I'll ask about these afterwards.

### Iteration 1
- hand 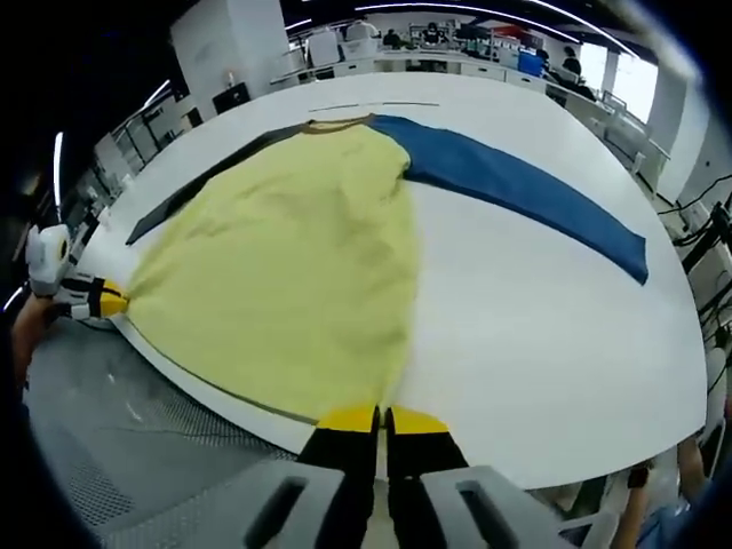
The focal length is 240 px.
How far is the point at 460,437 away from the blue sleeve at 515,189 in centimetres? The estimated distance from the blue sleeve at 515,189 to the point at 460,437 is 23.6 cm.
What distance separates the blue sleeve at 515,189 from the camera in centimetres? The range from the camera to the blue sleeve at 515,189 is 20.9 cm.
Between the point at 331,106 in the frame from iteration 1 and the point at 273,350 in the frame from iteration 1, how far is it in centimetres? In the real scene, the point at 273,350 in the frame from iteration 1 and the point at 331,106 in the frame from iteration 1 are separated by 55.3 cm, point to point.
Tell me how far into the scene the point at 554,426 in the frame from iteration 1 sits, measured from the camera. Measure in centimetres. The point at 554,426 in the frame from iteration 1 appears at a camera distance of 10.3 cm.

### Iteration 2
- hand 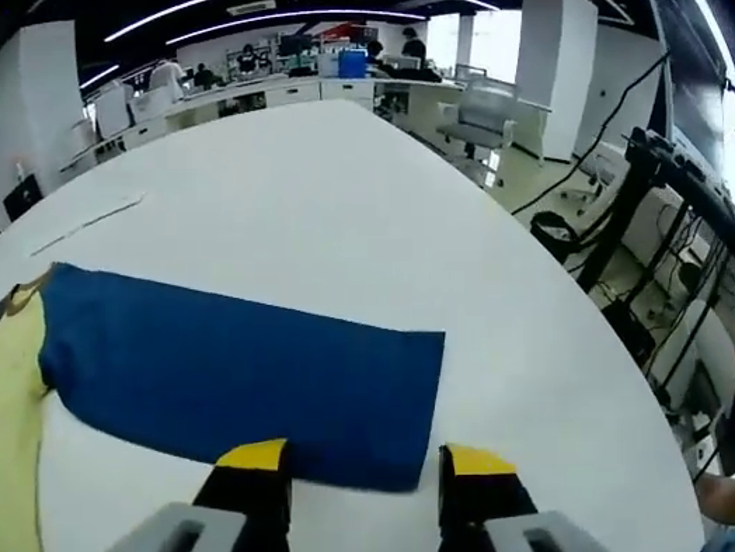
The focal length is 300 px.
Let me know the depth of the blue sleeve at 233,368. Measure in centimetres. From the viewpoint of this photo, the blue sleeve at 233,368 is 15.5 cm away.
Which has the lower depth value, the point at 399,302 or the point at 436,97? Comparing the point at 399,302 and the point at 436,97, the smaller distance from the camera belongs to the point at 399,302.
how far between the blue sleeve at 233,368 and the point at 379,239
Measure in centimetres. As the crow flies, the blue sleeve at 233,368 to the point at 379,239 is 16.2 cm.
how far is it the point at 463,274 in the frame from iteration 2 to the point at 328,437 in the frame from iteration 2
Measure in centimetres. The straight-line distance between the point at 463,274 in the frame from iteration 2 and the point at 328,437 in the frame from iteration 2 is 15.8 cm.
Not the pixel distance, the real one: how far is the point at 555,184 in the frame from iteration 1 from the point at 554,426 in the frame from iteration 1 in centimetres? The point at 554,426 in the frame from iteration 1 lies at a distance from the point at 555,184 in the frame from iteration 1 of about 26.4 cm.
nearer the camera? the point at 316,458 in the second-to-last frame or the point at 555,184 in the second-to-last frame Between the point at 316,458 in the second-to-last frame and the point at 555,184 in the second-to-last frame, the one that comes first in depth is the point at 316,458 in the second-to-last frame.
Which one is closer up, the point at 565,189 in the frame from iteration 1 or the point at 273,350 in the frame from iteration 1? Looking at the point at 565,189 in the frame from iteration 1 and the point at 273,350 in the frame from iteration 1, the camera sits closer to the point at 273,350 in the frame from iteration 1.
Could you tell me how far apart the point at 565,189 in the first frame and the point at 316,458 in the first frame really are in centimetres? Measured point to point, the point at 565,189 in the first frame and the point at 316,458 in the first frame are 34.0 cm apart.
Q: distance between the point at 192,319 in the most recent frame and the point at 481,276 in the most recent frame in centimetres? The distance of the point at 192,319 in the most recent frame from the point at 481,276 in the most recent frame is about 22.1 cm.
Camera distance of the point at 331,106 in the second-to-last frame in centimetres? Measured from the camera, the point at 331,106 in the second-to-last frame is 43.0 cm away.
